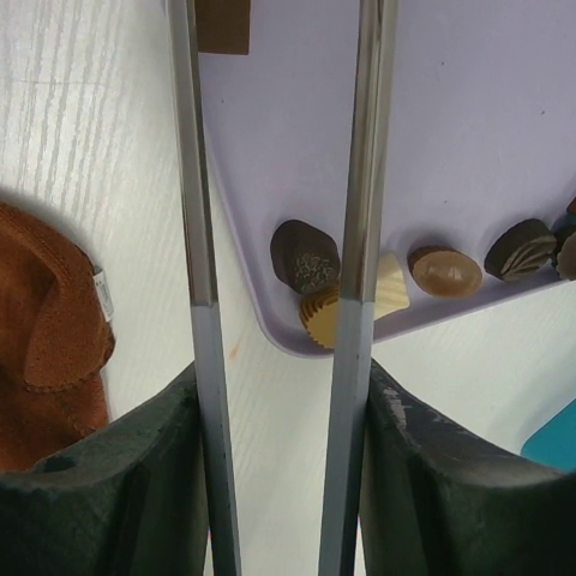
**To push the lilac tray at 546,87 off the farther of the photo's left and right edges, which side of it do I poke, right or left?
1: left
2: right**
2: right

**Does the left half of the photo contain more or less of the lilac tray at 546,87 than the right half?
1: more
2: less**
2: less

